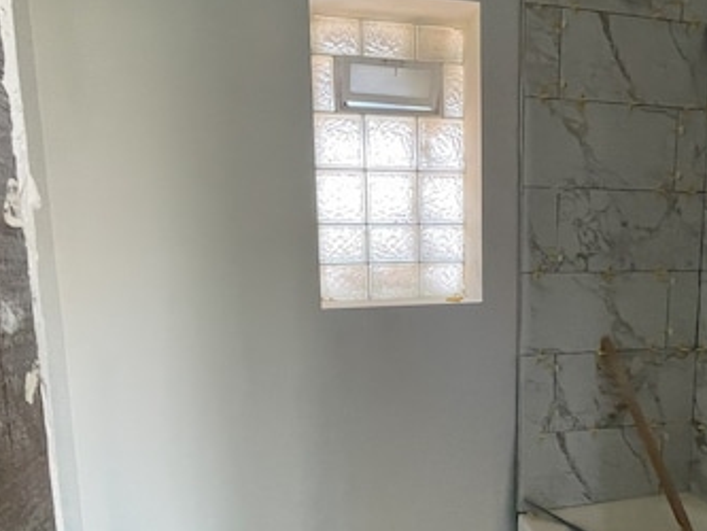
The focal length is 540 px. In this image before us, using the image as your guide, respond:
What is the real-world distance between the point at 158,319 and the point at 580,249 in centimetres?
139

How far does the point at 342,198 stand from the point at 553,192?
72cm

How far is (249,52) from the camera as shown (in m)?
1.73

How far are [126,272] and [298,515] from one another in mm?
930

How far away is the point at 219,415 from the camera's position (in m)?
1.77

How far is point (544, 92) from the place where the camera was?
1.76 meters

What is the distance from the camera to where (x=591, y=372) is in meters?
1.80

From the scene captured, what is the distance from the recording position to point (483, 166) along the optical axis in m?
1.78

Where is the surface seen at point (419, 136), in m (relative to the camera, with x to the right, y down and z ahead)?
(0.25, -0.45, 1.93)

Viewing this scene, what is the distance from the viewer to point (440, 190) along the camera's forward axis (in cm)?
194

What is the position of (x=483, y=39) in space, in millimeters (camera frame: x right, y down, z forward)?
(440, -732, 1770)

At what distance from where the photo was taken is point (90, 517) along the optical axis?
1745 millimetres

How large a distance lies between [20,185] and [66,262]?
126cm

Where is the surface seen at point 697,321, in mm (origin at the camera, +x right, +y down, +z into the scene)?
(1313, 209, 1814)

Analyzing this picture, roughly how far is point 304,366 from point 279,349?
0.32 ft

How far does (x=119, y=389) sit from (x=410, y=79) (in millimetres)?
1343

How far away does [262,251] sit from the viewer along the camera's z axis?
1758 mm

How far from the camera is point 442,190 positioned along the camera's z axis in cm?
194
